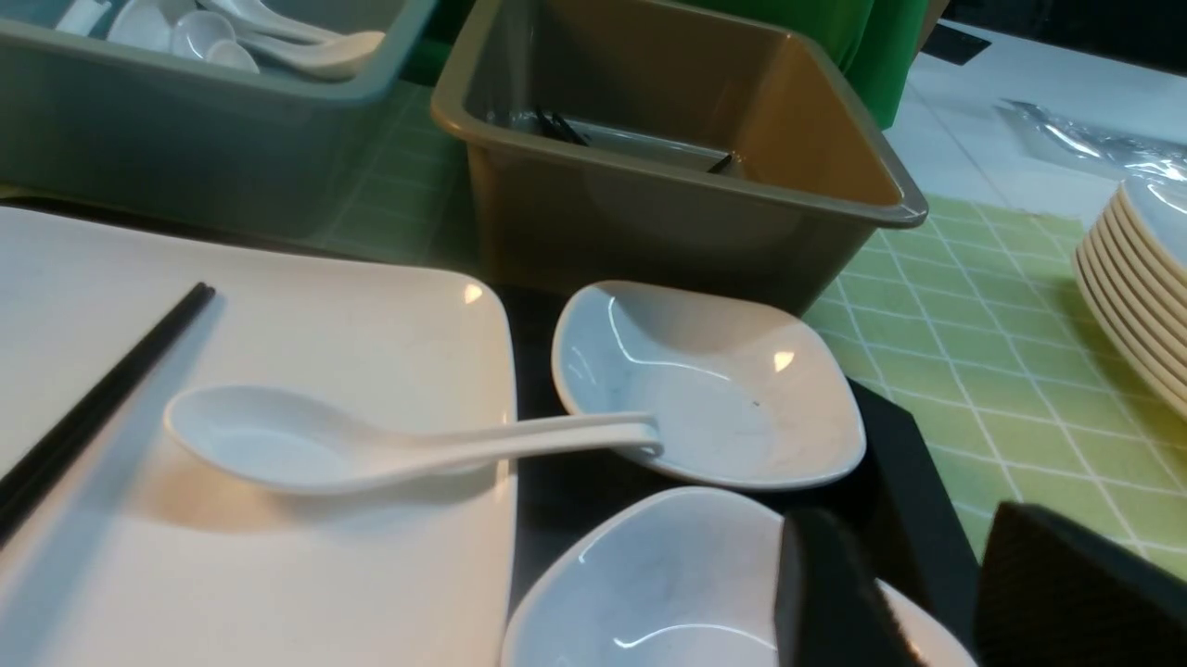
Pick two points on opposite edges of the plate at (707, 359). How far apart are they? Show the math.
Actual span ≈ 12.4 cm
Opposite edges: (552, 362), (860, 415)
Span in the image = √((860 - 552)² + (415 - 362)²) = 313 px
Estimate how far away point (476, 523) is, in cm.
29.1
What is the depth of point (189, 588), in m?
0.254
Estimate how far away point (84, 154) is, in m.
0.398
